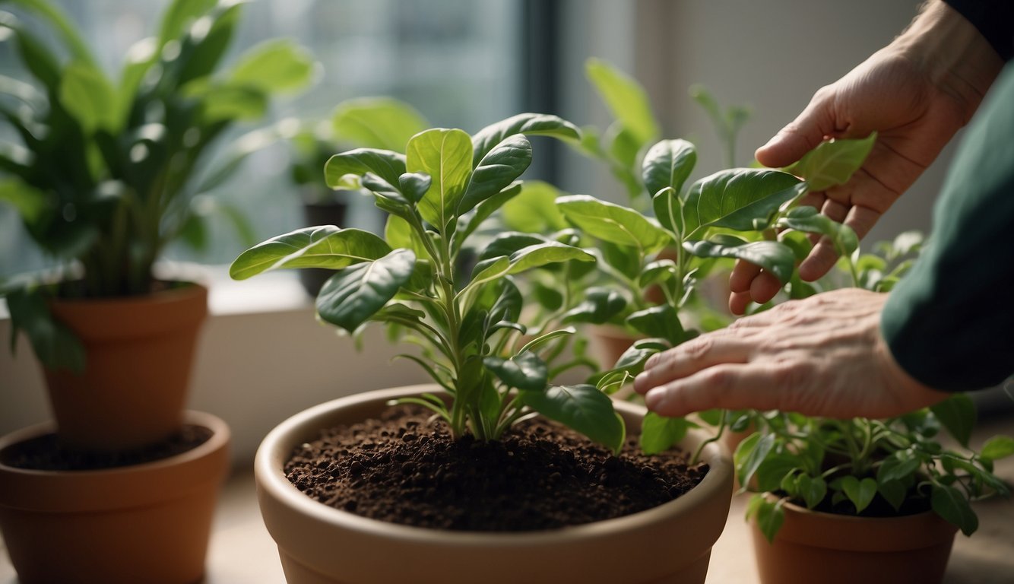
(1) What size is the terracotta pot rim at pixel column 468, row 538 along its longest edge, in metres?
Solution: 0.278 metres
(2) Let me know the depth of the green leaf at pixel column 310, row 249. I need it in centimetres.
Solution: 74.8 centimetres
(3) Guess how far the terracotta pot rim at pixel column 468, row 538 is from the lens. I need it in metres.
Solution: 0.715 metres
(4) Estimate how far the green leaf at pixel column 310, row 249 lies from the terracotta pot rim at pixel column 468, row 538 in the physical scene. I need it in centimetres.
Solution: 19.0 centimetres
